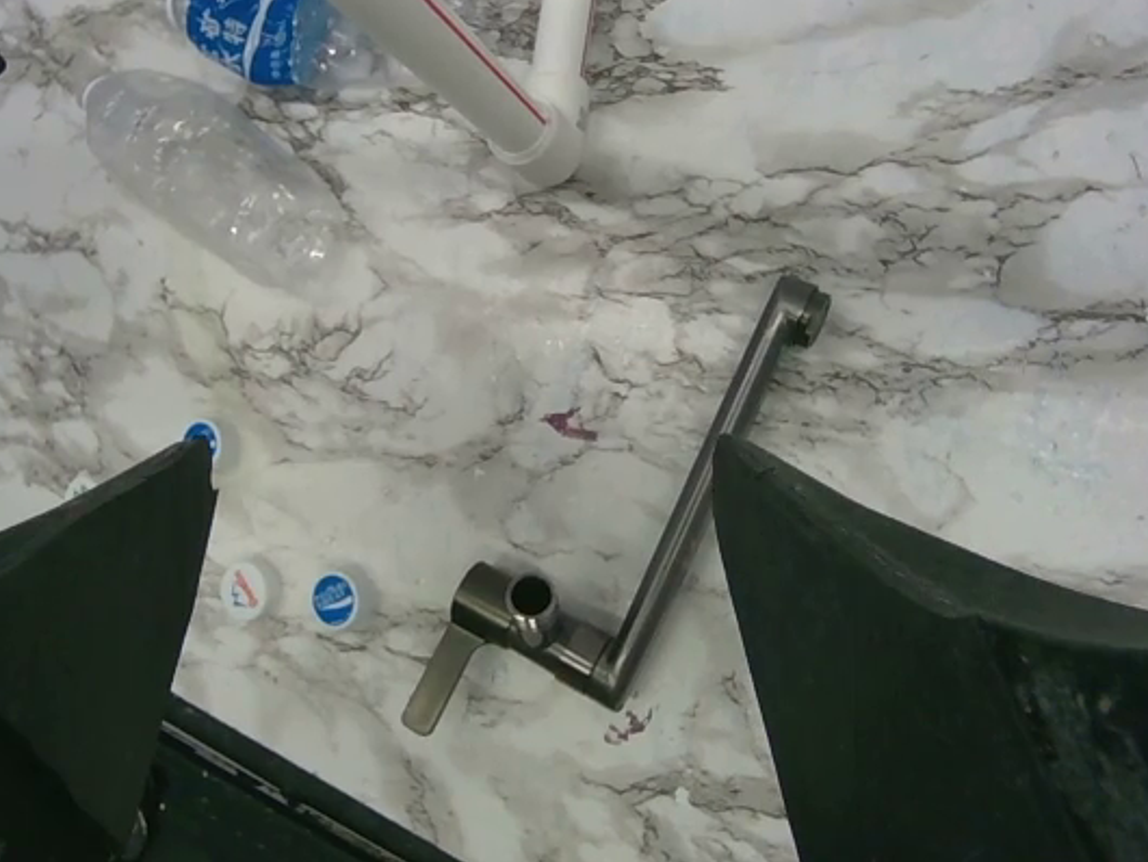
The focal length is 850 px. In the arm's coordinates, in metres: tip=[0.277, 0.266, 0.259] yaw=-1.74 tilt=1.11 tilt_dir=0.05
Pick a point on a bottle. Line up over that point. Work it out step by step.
Bottle: at (170, 139)
Spot straight below the gripper: (714, 492)
Offset right in the image ≈ -0.314 m
Offset up in the image ≈ 0.224 m
Image right, in the arm's axes = (cos(yaw), sin(yaw)) = (cos(-1.74), sin(-1.74)) = (-0.168, -0.986)
Image up, in the arm's axes = (-sin(yaw), cos(yaw)) = (0.986, -0.168)
Move = offset right × image right + offset up × image up = -0.314 × (-0.168, -0.986) + 0.224 × (0.986, -0.168) = (0.274, 0.272) m
Target = tip + move = (0.277, 0.266) + (0.274, 0.272) = (0.551, 0.538) m
Length of the move = √(0.274² + 0.272²) = 0.386 m
Lined up before the move (within 0.02 m)? 0.386 ≥ 0.02, so no
